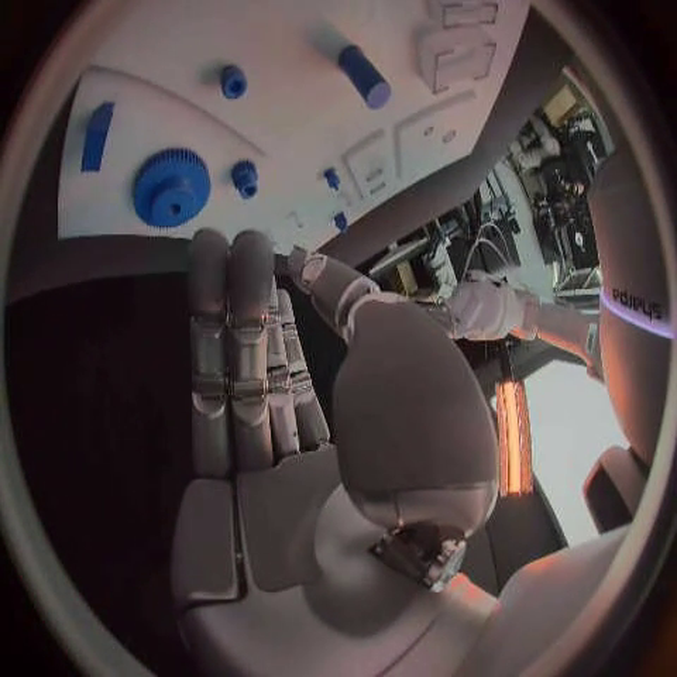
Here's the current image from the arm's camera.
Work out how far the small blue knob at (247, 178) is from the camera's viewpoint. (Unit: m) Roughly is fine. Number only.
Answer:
0.13
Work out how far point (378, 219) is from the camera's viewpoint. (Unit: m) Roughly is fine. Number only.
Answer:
0.38
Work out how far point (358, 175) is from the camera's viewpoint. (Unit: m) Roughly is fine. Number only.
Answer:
0.21
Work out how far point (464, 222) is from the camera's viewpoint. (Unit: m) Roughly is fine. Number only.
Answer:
0.63
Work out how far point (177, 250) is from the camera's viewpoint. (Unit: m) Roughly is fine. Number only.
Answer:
0.17
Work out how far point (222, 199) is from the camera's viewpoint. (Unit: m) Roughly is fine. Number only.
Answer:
0.15
